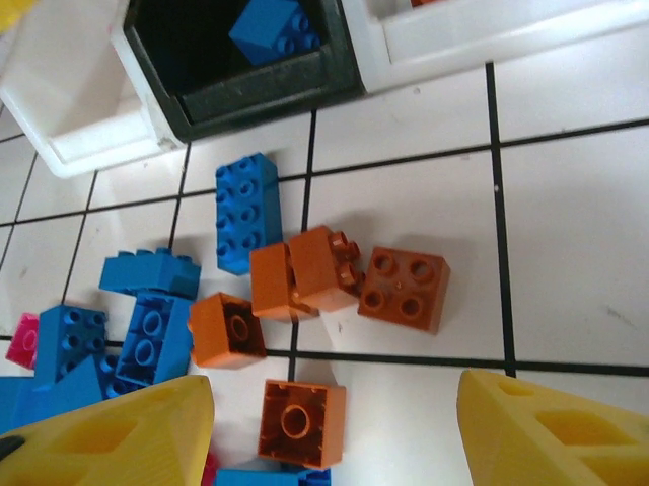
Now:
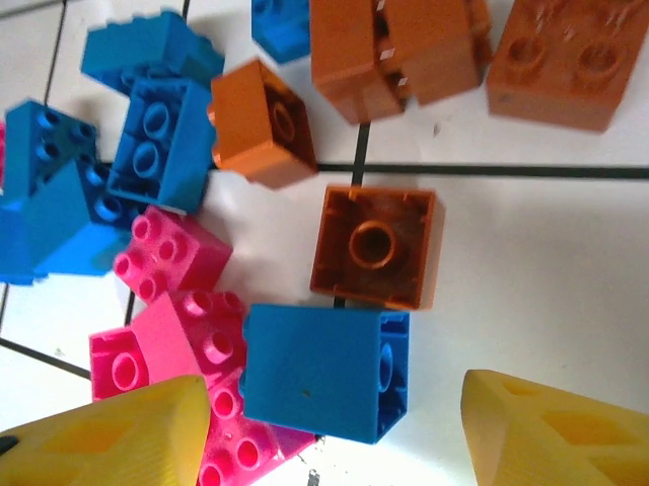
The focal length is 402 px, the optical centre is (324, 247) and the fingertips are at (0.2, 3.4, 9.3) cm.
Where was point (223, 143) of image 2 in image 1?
[198, 351]
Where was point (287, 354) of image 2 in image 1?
out of view
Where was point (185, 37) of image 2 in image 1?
[172, 265]
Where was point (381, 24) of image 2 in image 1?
[292, 277]
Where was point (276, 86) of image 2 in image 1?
[234, 301]
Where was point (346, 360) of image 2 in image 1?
out of view
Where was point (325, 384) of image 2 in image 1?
out of view
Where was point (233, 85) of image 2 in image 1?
[203, 309]
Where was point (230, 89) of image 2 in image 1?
[201, 312]
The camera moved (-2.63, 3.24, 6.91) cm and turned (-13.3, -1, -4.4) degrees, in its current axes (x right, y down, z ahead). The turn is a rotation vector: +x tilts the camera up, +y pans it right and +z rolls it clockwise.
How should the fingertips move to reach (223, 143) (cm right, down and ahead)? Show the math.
In image 1: (198, 351)
Lens distortion: small
Without the rotation = (198, 351) rotated by (13.3, 1, 4.4) degrees = (205, 246)
Shift in y = 246 − 143 = 103 px
Pixels from centre = 246 − 247 = -1 px
Depth = (focal length × move down − pixels from centre × move ahead) ÷ shift = (402 × 3.24 − (-1) × 6.91) ÷ 103 = (1302.48 − (-6.91)) ÷ 103 = 1309.39 ÷ 103 = 12.7 cm
Right of the camera = (x − centre x) × depth ÷ focal length = (223 − 324) × 12.7 ÷ 402 = -3.2 cm
Down from the camera = (y − centre y) × depth ÷ focal length = (143 − 247) × 12.7 ÷ 402 = -3.3 cm
From the fingertips = (right, down, depth) − fingertips = (-3.2, -3.3, 12.7) − (0.2, 3.4, 9.3) = (-3.4, -6.7, 3.4) cm
Would closing now pinch that exact spot? no
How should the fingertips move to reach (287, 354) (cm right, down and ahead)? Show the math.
In image 1: out of view, so can't triangulate
Depth by eye ≈ 10.6 cm
Right of the camera = (x − centre x) × depth ÷ focal length = (287 − 324) × 10.6 ÷ 402 = -1.0 cm
Down from the camera = (y − centre y) × depth ÷ focal length = (354 − 247) × 10.6 ÷ 402 = 2.8 cm
From the fingertips = (right, down, depth) − fingertips = (-1.0, 2.8, 10.6) − (0.2, 3.4, 9.3) = (-1.2, -0.6, 1.3) cm
Would closing now pinch that exact spot? maybe
